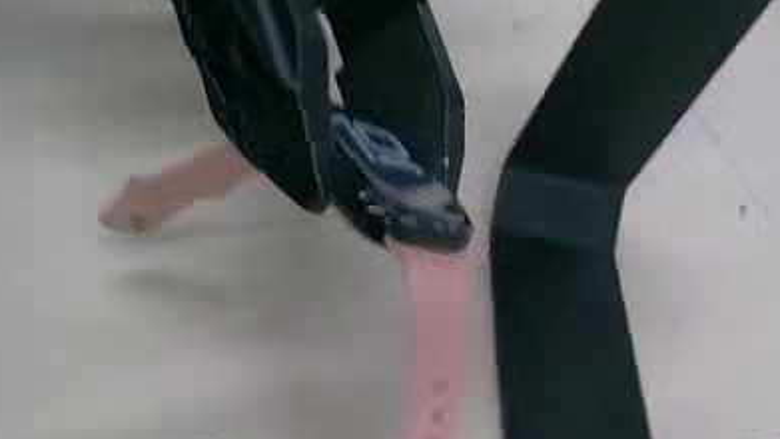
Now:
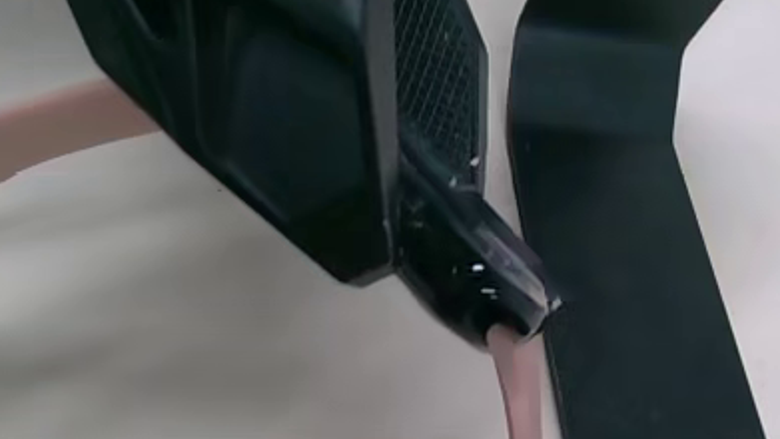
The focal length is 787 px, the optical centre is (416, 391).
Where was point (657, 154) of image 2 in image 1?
[598, 262]
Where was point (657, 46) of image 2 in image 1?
[602, 187]
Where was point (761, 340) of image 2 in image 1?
[668, 404]
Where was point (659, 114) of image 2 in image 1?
[604, 235]
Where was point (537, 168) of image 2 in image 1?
[508, 265]
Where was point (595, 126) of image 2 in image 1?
[555, 239]
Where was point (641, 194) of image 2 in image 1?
[585, 290]
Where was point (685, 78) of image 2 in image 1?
[627, 213]
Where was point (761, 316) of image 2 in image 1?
[670, 387]
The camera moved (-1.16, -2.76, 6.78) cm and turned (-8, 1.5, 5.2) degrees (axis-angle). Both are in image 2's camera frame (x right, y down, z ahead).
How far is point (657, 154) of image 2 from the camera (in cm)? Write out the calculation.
Same point in image 1: (598, 262)
Lens distortion: small
With the camera's turn undone = (598, 262) rotated by (8, -1.5, -5.2) degrees = (565, 131)
Parallax in x = 565 - 657 = -92 px
Pixels from centre = 565 - 416 = 149 px
Depth = (focal length * move right - pixels from centre * move ahead) / parallax = (787 * (-1.16) - 149 * 6.78) / (-92) = (-912.92 - 1010.22) / (-92) = -1923.14 / (-92) = 20.9 cm
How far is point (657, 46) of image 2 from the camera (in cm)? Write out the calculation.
Same point in image 1: (602, 187)
Lens distortion: small
With the camera's turn undone = (602, 187) rotated by (8, -1.5, -5.2) degrees = (564, 50)
Parallax in x = 564 - 657 = -93 px
Pixels from centre = 564 - 416 = 148 px
Depth = (focal length * move right - pixels from centre * move ahead) / parallax = (787 * (-1.16) - 148 * 6.78) / (-93) = (-912.92 - 1003.44) / (-93) = -1916.36 / (-93) = 20.6 cm
